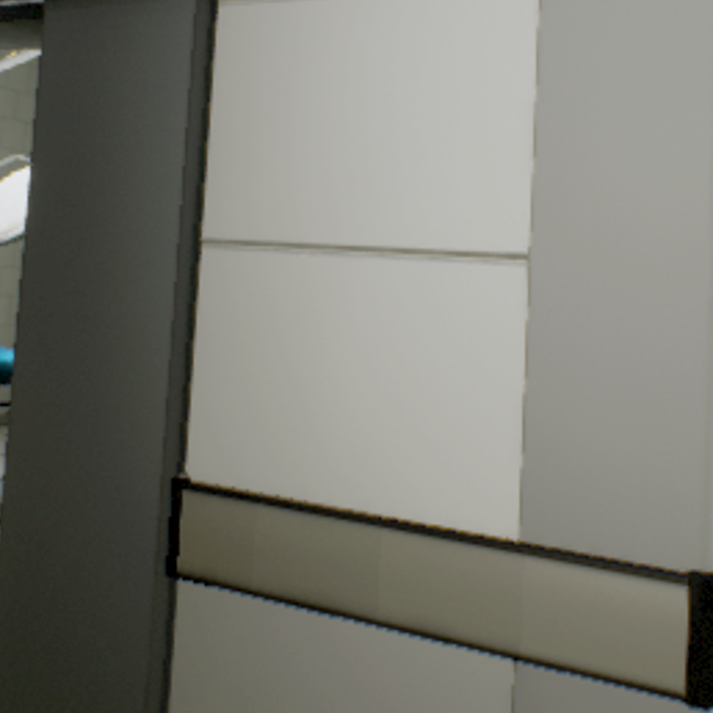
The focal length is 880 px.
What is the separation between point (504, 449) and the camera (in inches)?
61.3

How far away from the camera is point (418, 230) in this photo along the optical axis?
1.59m

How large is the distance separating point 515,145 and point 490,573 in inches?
28.0

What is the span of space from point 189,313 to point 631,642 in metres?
0.97

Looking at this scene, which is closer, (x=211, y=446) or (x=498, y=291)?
(x=498, y=291)

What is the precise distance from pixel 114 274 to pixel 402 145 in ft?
2.11

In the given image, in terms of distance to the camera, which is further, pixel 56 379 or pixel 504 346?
pixel 56 379

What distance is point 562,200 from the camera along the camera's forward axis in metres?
1.45

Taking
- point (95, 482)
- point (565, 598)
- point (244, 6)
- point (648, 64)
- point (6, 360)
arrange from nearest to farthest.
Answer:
point (648, 64) < point (565, 598) < point (244, 6) < point (95, 482) < point (6, 360)

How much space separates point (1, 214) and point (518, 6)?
3.99 meters

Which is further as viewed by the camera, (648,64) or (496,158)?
(496,158)

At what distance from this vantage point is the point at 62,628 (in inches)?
74.7

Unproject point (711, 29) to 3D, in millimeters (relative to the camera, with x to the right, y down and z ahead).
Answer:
(563, -519, 1319)

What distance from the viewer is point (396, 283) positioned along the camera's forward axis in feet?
5.30

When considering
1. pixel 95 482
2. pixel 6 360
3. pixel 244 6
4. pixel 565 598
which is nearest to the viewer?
pixel 565 598

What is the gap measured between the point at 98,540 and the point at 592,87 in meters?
1.27

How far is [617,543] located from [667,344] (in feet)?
1.05

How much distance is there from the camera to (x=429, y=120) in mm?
1558

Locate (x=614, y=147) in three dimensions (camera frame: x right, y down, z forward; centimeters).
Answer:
(42, -34, 140)

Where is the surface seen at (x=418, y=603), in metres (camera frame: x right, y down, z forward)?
(0.11, 0.40, 1.60)

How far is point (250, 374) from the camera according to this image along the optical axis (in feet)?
5.78

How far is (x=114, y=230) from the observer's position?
1.78 m

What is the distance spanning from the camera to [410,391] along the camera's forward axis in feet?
5.32
